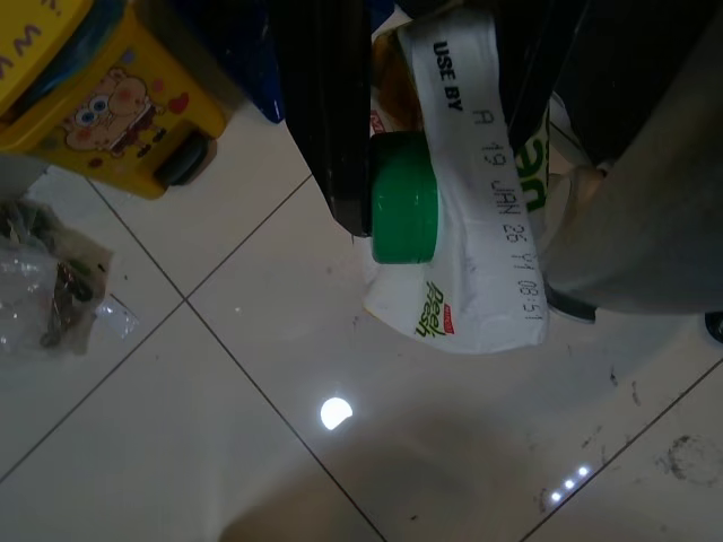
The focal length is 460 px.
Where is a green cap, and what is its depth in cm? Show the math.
Pixel: (404, 202)
Opposite edges: (402, 132), (406, 262)
Apparent size = sqrt((406 - 402)^2 + (262 - 132)^2) = 130 px
Physical size ≈ 2.5 cm
Distance = focal length * physical size / apparent size = 460 * 2.5 / 130 = 8.8 cm
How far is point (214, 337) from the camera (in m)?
0.68
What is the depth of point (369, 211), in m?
0.09
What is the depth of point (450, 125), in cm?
7.2
